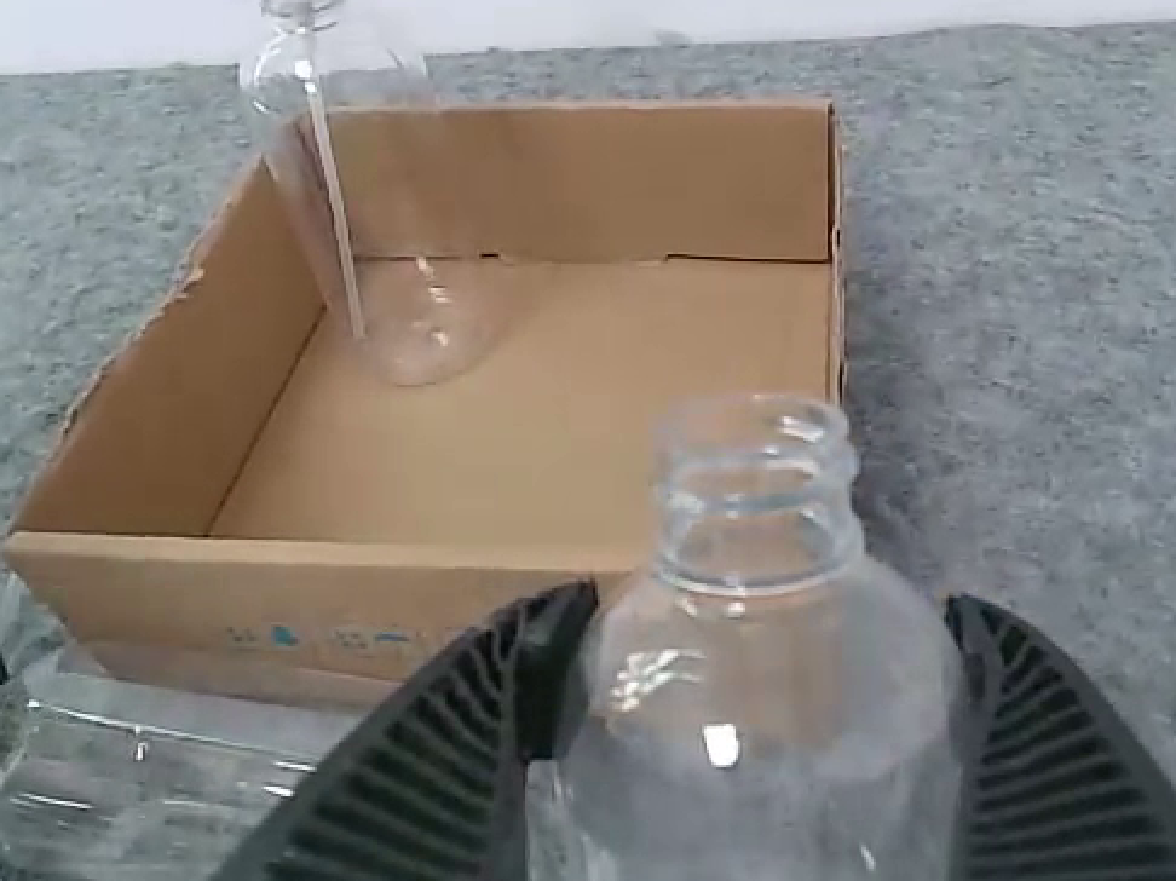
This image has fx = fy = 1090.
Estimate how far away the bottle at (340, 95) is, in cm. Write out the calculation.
True size ≈ 4.1 cm
Edges: (256, 125), (425, 66)
Size in the image = sqrt((425 - 256)^2 + (125 - 66)^2) = 179 px
Distance from the camera = focal length * true size / size in the image = 1090 * 4.1 / 179 = 25.0 cm
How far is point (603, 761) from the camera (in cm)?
11.8
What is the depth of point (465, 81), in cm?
42.8
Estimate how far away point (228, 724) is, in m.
0.233
